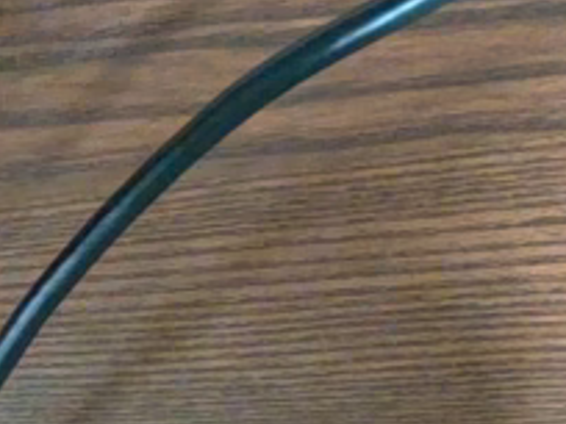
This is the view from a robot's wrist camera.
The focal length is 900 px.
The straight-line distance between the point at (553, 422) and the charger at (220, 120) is 0.075 meters.
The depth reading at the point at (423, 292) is 0.151 meters.
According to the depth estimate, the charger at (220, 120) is 0.157 meters from the camera.
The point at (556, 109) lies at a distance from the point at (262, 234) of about 0.055 meters.
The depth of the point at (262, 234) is 0.160 meters.
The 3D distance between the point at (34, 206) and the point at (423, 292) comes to 0.075 meters.
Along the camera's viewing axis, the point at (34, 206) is 0.174 meters out.
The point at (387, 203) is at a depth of 0.154 meters.
